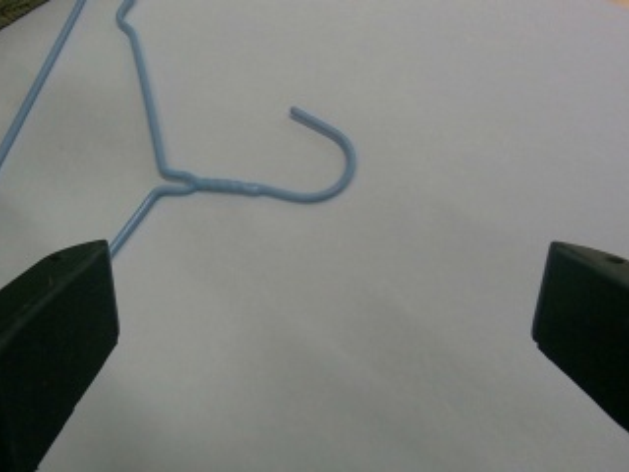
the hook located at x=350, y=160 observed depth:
23 centimeters.
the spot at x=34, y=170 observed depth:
23 centimeters.
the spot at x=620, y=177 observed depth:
22 centimeters.
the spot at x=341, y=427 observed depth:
17 centimeters.
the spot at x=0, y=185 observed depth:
22 centimeters.
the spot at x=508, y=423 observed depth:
17 centimeters.
